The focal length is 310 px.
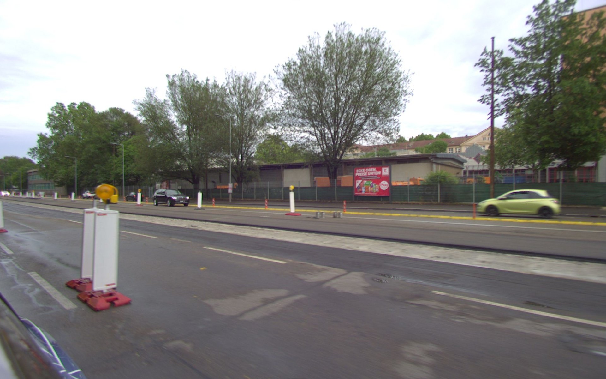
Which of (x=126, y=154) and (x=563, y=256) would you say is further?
(x=126, y=154)

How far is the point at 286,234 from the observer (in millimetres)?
11650

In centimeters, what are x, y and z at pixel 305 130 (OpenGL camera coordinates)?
(81, 617, -3455)

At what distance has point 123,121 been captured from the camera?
243 ft

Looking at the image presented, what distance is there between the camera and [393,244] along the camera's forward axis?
888cm

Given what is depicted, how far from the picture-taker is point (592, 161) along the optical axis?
19028 millimetres

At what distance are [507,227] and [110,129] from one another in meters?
84.0

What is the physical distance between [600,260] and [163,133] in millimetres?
50419

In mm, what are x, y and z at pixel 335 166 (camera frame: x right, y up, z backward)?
(3884, 2216, -32623)

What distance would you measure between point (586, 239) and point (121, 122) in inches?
3446

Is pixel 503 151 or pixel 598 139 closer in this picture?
pixel 598 139

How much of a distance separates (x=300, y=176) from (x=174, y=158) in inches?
729

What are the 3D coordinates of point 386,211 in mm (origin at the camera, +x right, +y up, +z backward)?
(6861, -1713, -24626)

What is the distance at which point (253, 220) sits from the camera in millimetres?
15919

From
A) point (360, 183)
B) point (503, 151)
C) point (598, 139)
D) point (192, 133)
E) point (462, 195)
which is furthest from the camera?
point (503, 151)

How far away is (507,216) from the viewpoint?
16525mm

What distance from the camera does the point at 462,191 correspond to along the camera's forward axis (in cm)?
2408

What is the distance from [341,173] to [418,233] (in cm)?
3454

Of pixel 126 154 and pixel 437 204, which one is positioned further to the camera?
pixel 126 154

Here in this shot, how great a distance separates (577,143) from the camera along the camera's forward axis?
19.3m

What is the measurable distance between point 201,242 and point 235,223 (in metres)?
4.95

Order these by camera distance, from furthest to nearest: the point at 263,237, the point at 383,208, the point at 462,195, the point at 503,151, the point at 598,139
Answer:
the point at 503,151, the point at 383,208, the point at 462,195, the point at 598,139, the point at 263,237

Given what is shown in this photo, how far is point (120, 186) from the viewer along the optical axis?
7059 centimetres
